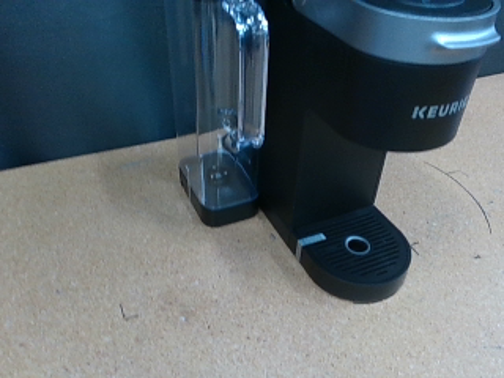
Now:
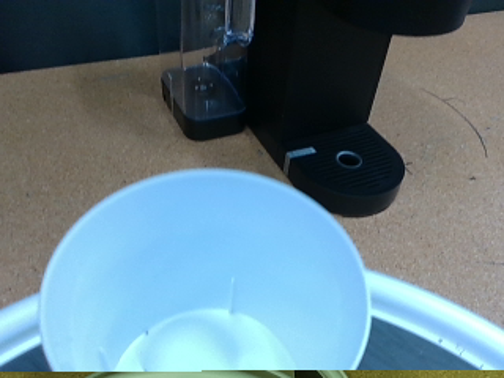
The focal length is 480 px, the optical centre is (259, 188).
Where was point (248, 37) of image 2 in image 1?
[259, 140]
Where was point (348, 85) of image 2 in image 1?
[353, 176]
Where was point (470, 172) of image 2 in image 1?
[474, 250]
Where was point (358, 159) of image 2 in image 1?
[366, 245]
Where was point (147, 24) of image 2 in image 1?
[164, 112]
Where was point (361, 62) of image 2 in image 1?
[364, 155]
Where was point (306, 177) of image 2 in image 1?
[317, 265]
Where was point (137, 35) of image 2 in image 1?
[156, 122]
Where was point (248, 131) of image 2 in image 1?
[260, 214]
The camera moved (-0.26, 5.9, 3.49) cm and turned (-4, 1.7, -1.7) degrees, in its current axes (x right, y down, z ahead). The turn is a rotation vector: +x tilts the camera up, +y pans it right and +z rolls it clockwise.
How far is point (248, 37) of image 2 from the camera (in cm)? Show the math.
Match in image 1: (259, 140)
Lens distortion: small
Corrected for the turn = (259, 140) rotated by (4, -1.7, 1.7) degrees = (247, 106)
Parallax in y = 106 - 37 = 69 px
Pixels from centre = 106 - 188 = -82 px
Depth = (focal length * move down - pixels from centre * move ahead) / parallax = (480 * 5.9 - (-82) * 3.49) / 69 = (2832 - (-286.18)) / 69 = 3118.18 / 69 = 45.2 cm
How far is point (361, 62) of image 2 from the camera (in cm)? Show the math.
Match in image 1: (364, 155)
Lens distortion: small
Corrected for the turn = (364, 155) rotated by (4, -1.7, 1.7) degrees = (351, 124)
Parallax in y = 124 - 62 = 62 px
Pixels from centre = 124 - 188 = -64 px
Depth = (focal length * move down - pixels from centre * move ahead) / parallax = (480 * 5.9 - (-64) * 3.49) / 62 = (2832 - (-223.36)) / 62 = 3055.36 / 62 = 49.3 cm
